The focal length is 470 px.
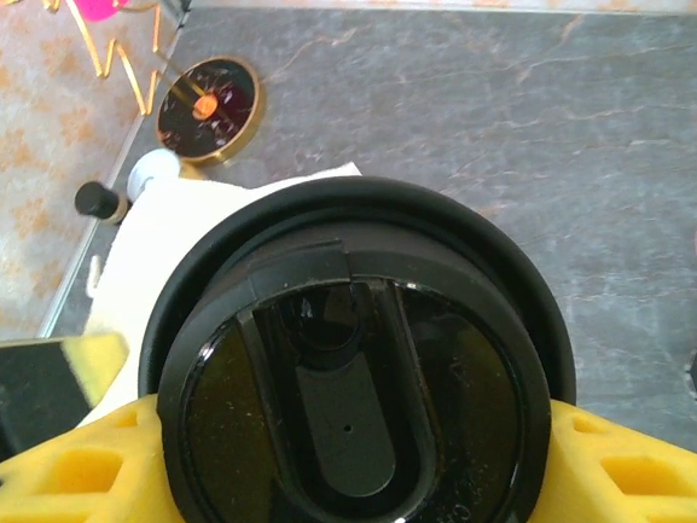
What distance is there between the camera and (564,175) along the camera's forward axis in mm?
463

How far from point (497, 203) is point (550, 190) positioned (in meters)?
0.053

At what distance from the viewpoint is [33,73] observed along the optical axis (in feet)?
2.010

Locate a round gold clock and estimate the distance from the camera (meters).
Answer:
(210, 108), 0.617 meters

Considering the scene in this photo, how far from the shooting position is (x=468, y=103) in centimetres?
52.0

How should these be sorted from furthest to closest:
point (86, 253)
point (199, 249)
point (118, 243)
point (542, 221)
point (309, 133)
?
point (86, 253) > point (309, 133) > point (542, 221) > point (118, 243) > point (199, 249)

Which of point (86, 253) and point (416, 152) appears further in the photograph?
point (86, 253)

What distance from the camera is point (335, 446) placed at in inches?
3.26

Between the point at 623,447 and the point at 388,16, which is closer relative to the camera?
the point at 623,447

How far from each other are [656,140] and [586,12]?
0.173 meters

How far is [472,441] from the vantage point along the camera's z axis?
83mm

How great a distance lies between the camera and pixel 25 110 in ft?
2.018

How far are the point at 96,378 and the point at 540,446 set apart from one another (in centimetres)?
21.7

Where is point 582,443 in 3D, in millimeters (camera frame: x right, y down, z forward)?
(37, 29, 74)

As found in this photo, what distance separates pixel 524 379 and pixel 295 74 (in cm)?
60.6

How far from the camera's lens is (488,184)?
1.598 feet

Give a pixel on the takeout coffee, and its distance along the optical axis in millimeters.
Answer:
(353,413), 82 millimeters

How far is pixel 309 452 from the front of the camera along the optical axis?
0.083 metres

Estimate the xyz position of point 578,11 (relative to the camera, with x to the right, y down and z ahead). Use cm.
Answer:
(25.7, -28.0, 51.0)
